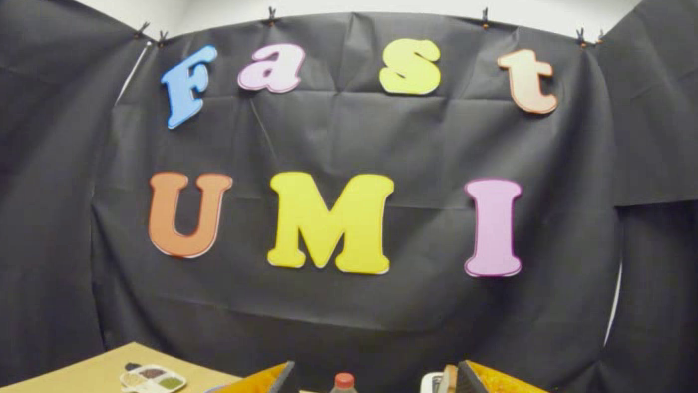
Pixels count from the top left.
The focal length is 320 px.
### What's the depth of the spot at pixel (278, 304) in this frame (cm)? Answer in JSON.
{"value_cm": 82.9}

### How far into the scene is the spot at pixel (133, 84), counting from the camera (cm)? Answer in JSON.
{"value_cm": 98.7}

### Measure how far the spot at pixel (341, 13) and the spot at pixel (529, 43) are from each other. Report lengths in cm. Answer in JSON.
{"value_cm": 70.3}

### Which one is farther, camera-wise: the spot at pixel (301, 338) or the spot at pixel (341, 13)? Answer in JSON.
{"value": "spot at pixel (341, 13)"}

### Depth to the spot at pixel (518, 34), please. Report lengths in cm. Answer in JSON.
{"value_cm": 94.1}

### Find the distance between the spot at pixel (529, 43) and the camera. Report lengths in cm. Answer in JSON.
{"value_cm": 92.3}

